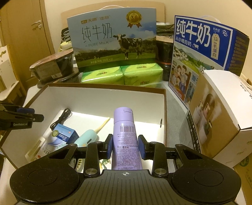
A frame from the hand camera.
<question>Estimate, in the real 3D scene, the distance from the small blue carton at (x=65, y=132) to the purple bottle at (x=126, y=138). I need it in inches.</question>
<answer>8.1in</answer>
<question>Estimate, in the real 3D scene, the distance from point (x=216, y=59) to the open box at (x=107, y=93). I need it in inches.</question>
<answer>10.5in</answer>
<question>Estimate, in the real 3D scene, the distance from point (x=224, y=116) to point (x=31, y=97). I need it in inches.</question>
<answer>28.3in</answer>
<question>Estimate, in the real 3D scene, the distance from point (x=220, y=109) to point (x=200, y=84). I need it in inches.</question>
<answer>2.9in</answer>
